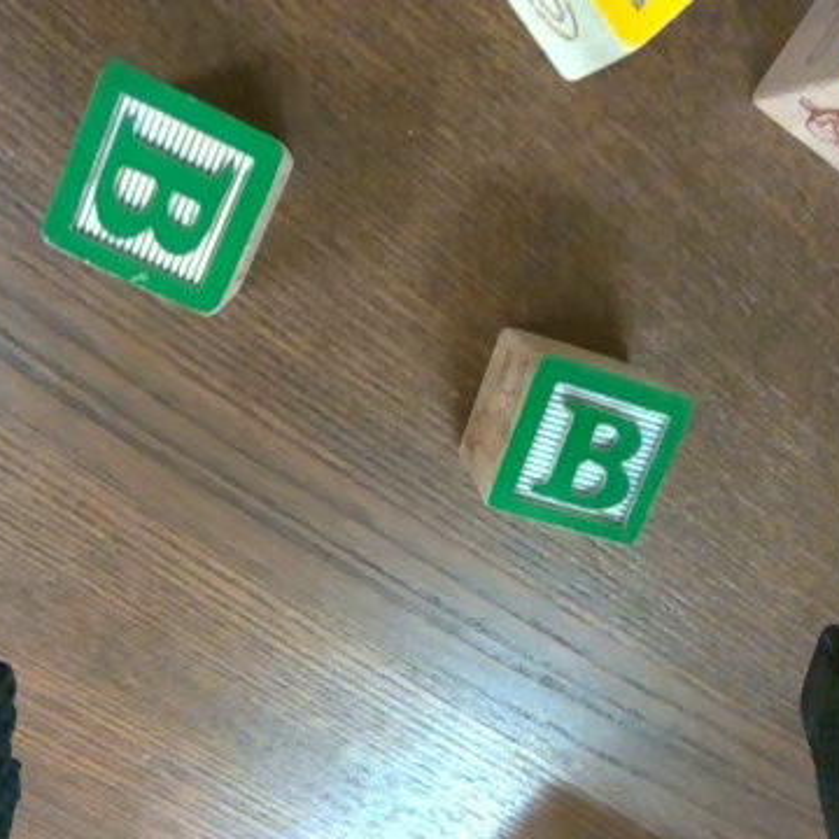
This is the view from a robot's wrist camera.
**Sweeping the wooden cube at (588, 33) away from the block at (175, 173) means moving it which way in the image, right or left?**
Right

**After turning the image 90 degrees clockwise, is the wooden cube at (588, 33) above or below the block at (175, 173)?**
Below

